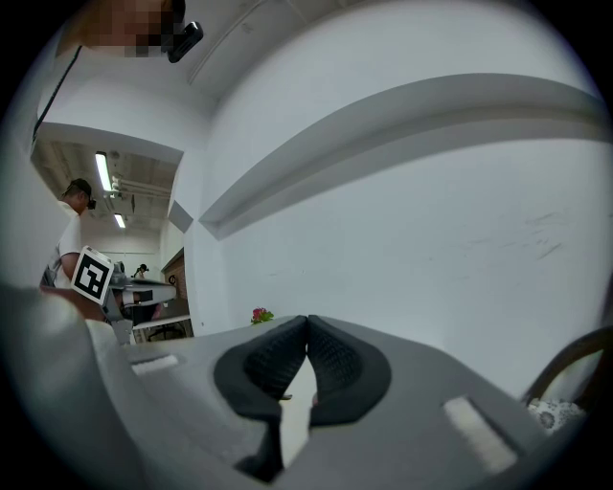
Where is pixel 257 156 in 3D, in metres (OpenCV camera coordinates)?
(-0.207, -0.358, 0.520)

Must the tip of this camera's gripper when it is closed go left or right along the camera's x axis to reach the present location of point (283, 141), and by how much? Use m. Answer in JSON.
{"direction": "left", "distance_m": 0.076}

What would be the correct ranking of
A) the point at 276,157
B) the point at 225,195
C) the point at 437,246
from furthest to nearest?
the point at 225,195
the point at 276,157
the point at 437,246

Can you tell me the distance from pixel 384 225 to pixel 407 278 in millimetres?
172

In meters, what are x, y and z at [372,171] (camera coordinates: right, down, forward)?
(0.218, -0.246, 0.438)

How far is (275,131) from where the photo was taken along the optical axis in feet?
1.54

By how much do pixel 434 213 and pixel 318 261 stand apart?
1.348ft

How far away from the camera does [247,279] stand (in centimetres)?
77.9

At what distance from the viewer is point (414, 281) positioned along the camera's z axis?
1.169ft

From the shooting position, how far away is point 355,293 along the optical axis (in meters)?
0.45

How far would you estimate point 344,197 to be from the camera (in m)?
0.49

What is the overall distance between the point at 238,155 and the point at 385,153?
2.180 ft

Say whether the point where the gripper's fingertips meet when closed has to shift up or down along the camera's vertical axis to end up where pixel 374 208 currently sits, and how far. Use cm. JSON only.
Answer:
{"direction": "up", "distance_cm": 16.8}

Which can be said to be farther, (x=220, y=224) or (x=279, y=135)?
(x=220, y=224)

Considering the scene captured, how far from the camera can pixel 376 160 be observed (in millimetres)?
428

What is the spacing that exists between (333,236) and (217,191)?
69.5cm

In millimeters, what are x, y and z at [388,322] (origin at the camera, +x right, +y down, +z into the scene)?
(251, 244, 386)

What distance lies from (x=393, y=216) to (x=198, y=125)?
1.87 m

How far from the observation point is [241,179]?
0.60 m

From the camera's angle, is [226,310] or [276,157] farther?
[226,310]

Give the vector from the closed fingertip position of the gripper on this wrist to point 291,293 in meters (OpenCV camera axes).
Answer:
(-0.063, 0.159, 0.492)

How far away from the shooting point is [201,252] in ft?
2.97

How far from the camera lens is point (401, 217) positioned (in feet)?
1.26

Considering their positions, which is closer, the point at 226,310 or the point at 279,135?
the point at 279,135

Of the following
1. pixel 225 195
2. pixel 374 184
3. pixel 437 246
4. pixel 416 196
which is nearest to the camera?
pixel 437 246

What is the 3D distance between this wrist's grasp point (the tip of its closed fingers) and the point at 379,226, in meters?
0.41

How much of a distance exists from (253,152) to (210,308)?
3.323 feet
